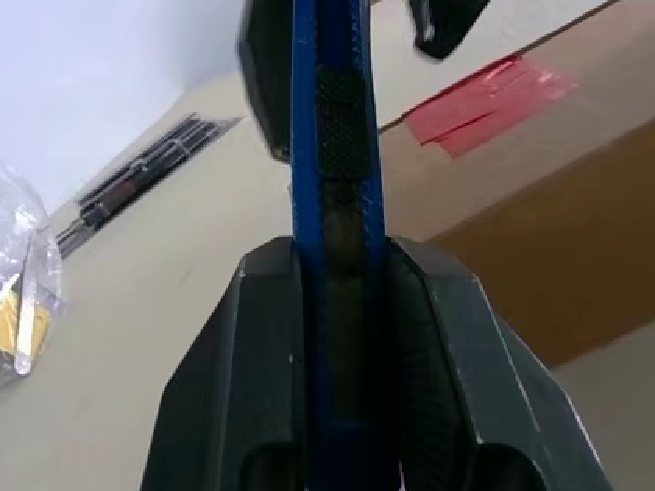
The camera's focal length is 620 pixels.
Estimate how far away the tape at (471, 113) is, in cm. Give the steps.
Actual span ~ 5.3 cm
Edge pixels: (420, 141), (549, 71)
Span in the image = sqrt((549 - 420)**2 + (141 - 71)**2) = 147 px
Depth = focal length * actual span / span in the image = 620 * 5.3 / 147 = 22.4 cm
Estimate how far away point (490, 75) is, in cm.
25.0
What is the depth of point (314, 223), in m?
0.091
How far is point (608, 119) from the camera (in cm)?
16.4
